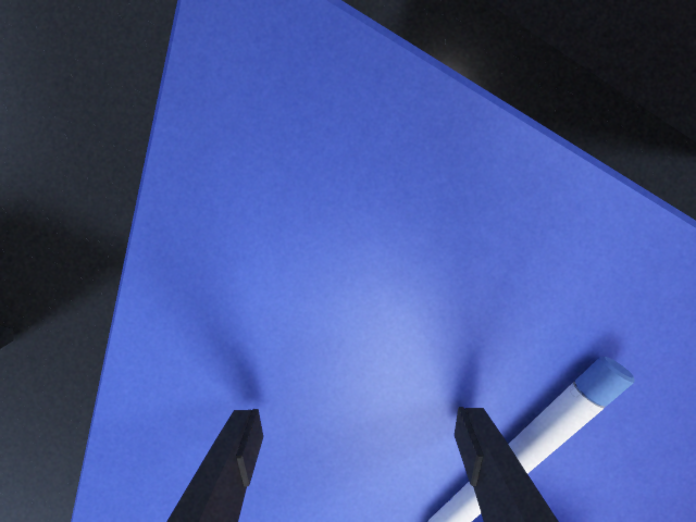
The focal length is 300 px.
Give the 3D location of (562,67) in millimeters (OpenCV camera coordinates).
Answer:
(544, -489, 771)

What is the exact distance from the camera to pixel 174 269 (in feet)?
0.34

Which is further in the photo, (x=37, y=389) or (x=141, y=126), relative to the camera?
(x=37, y=389)

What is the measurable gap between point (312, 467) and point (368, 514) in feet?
0.15

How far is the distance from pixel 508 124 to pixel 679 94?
95.7 centimetres

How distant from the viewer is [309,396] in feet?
0.41

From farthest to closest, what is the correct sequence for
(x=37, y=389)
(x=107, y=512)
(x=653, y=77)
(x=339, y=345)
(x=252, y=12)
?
(x=37, y=389) > (x=653, y=77) > (x=107, y=512) > (x=339, y=345) > (x=252, y=12)

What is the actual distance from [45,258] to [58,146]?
0.43m

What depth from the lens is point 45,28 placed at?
0.80 m

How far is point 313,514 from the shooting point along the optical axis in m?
0.16

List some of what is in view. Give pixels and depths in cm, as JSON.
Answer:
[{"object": "pen", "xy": [551, 427], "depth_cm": 11.2}]

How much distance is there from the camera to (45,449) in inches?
61.99

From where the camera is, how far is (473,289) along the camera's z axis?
0.330ft

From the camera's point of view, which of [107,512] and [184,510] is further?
[107,512]

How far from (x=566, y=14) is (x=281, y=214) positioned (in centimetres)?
85.3

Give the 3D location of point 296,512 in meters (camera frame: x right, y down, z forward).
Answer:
(-0.027, 0.134, 0.162)

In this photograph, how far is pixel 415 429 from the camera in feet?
0.43

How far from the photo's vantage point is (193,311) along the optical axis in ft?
0.36
